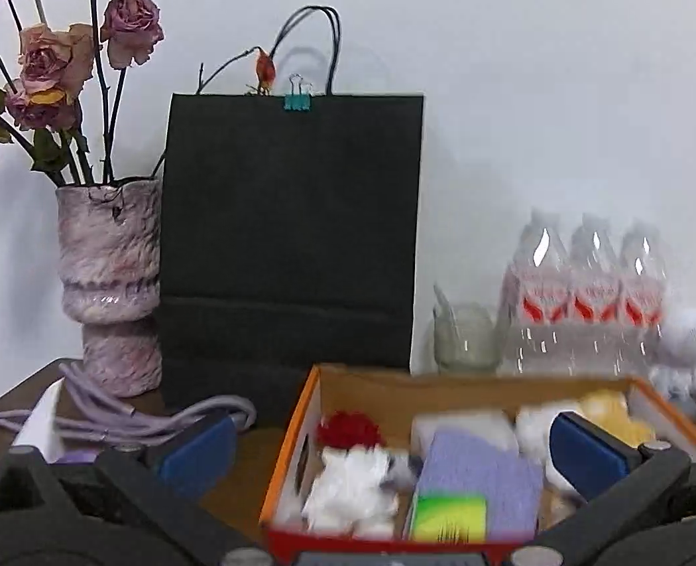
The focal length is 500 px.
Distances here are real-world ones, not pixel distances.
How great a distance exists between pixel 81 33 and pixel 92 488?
1.364 feet

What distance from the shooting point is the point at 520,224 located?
0.526 m

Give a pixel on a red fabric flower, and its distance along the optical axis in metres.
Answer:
(348, 429), 0.419 metres

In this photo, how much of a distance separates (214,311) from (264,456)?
5.70 inches

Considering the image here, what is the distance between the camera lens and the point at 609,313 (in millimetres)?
484

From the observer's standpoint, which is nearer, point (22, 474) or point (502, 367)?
point (22, 474)

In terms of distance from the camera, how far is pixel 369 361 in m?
0.461

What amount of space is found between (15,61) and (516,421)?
0.779 meters

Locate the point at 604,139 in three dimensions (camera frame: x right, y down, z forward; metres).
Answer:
(0.288, -0.166, 0.492)

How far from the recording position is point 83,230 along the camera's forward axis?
45.4 centimetres

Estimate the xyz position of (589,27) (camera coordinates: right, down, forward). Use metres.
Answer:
(0.269, -0.297, 0.464)

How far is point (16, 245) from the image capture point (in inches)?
23.92

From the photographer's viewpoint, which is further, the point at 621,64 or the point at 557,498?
the point at 621,64

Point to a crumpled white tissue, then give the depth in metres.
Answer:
(352,483), 0.338 metres

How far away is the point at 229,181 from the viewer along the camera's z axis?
444mm

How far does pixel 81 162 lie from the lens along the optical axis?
43.9 centimetres

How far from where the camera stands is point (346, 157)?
43.1 centimetres

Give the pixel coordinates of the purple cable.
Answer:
(130, 411)

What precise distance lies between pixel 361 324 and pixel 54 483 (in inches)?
15.26

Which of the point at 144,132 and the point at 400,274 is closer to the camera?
the point at 400,274
